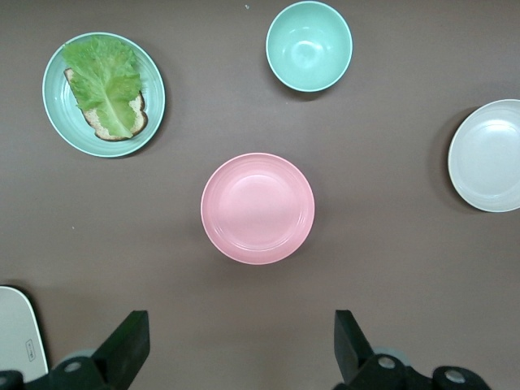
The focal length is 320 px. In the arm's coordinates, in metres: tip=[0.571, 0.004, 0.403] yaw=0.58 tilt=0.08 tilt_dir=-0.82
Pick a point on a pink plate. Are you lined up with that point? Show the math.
Pink plate: at (257, 208)
Going straight down, the gripper lands at: (253, 195)
Offset right in the image ≈ 0.008 m
Offset up in the image ≈ -0.024 m
Image right, in the arm's axes = (cos(yaw), sin(yaw)) = (cos(0.58), sin(0.58)) = (0.836, 0.548)
Image up, in the arm's axes = (-sin(yaw), cos(yaw)) = (-0.548, 0.836)
Move = offset right × image right + offset up × image up = 0.008 × (0.836, 0.548) + (-0.024) × (-0.548, 0.836) = (0.020, -0.016) m
New position = tip + move = (0.571, 0.004) + (0.020, -0.016) = (0.591, -0.012) m
Length of the move = √(0.020² + (-0.016)²) = 0.026 m
Lined up (within 0.02 m)? 0.026 ≥ 0.02, so no
